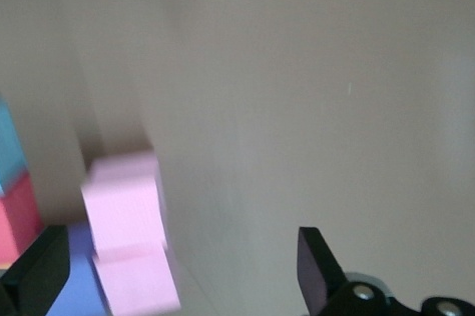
the end pink block at (x=120, y=193) lateral position vs fingertips: 2.4 in to the left
TCP to the end pink block at (x=120, y=193) along tool axis: 5.9 in
